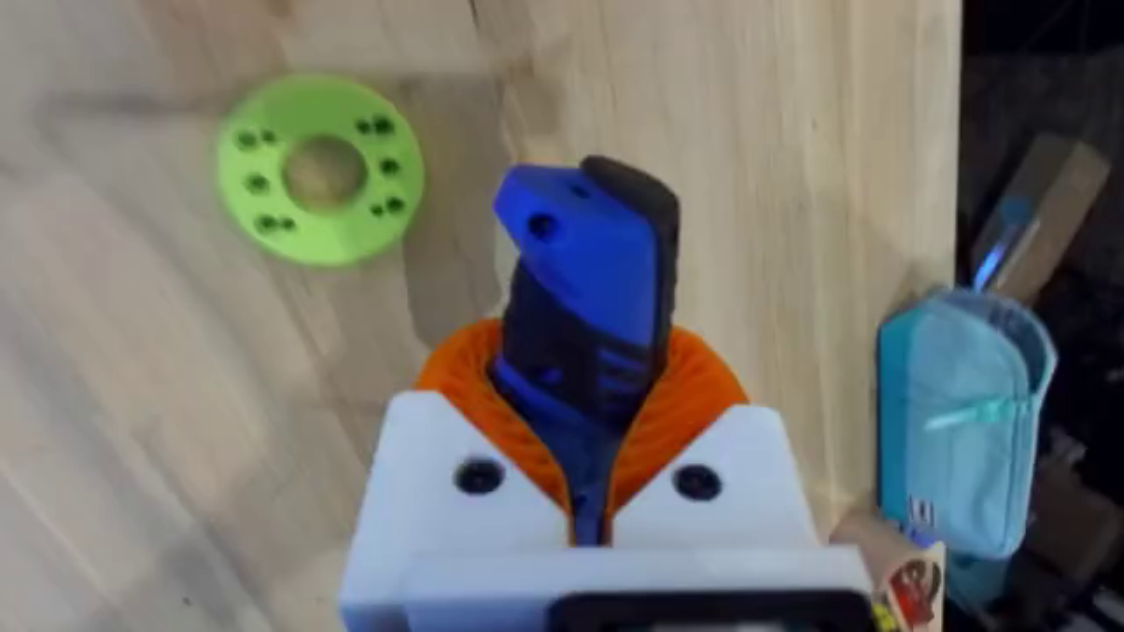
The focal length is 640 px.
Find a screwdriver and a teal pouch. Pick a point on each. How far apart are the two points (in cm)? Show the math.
Screwdriver: at (589, 325), depth: about 16.2 cm
Teal pouch: at (965, 422), depth: about 45.1 cm
Difference in the image plane: about 28.3 cm
Depth difference = 45.1 - 16.2 = 28.9 cm
Distance = sqrt(difference in the image plane^2 + depth difference^2) = sqrt(28.3^2 + 28.9^2) = 40.4 cm
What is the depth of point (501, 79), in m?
0.323
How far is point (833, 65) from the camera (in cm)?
39.2
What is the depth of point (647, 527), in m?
0.117
